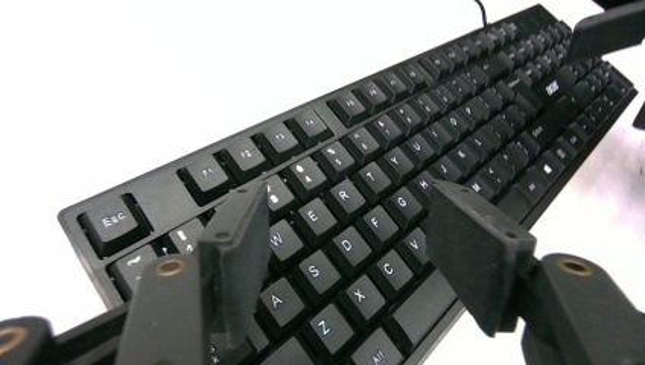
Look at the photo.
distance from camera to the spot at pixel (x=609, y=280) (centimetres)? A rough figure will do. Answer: 6 cm.
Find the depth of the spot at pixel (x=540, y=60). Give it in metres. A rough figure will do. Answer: 0.27 m.
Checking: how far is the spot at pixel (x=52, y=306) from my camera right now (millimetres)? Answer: 119 mm.
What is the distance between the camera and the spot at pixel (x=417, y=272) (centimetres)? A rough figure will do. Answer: 15 cm.
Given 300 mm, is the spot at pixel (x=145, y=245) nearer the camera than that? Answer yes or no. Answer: Yes.
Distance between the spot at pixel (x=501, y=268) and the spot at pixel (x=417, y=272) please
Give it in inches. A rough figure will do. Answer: 3 in.
